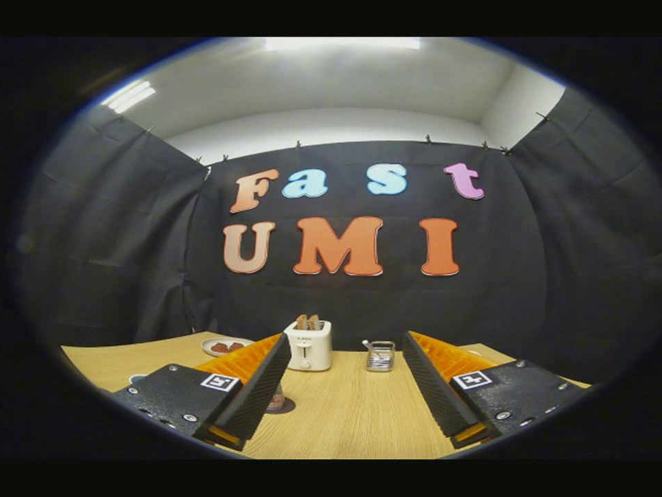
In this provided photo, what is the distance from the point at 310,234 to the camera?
3.104 feet

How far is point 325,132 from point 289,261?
4.611 feet

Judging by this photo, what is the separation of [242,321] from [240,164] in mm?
956

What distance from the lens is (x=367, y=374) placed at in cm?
53.2

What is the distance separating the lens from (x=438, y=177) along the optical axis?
90.5cm

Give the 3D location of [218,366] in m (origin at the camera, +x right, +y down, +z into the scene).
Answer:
(-0.056, 0.066, 0.087)

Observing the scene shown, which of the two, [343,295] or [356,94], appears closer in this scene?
[343,295]

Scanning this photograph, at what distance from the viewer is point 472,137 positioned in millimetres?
1611

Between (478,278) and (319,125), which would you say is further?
(319,125)

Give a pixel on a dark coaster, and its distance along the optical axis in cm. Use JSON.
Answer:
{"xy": [287, 407], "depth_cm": 34.7}

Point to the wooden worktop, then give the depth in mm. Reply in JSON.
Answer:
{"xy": [344, 414], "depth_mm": 321}

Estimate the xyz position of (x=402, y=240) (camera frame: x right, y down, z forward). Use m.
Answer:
(0.284, -0.038, 0.870)

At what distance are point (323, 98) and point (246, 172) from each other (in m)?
1.37

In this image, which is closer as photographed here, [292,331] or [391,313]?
[292,331]

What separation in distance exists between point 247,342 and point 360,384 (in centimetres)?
52.3

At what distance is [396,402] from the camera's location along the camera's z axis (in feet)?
1.17

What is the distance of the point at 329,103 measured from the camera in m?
1.78

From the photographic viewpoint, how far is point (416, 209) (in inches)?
35.02

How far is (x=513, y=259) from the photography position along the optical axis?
29.83 inches
